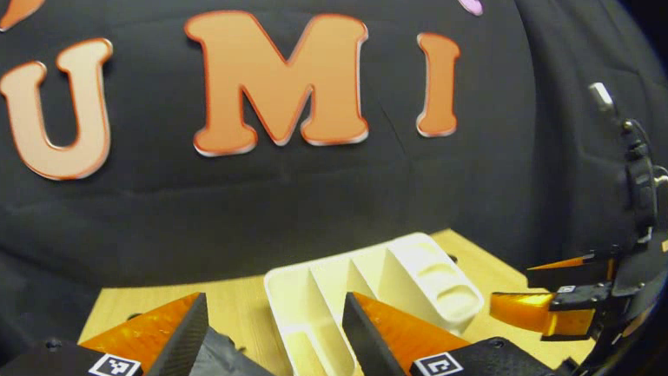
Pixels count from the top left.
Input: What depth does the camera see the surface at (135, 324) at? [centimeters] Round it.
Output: ~9cm
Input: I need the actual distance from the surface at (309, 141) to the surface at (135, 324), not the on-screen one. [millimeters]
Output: ~500mm
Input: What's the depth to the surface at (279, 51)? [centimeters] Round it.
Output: ~45cm
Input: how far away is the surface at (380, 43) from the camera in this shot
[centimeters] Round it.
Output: ~52cm
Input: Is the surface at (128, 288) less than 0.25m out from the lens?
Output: no
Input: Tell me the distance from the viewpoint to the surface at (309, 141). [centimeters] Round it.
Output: ~55cm
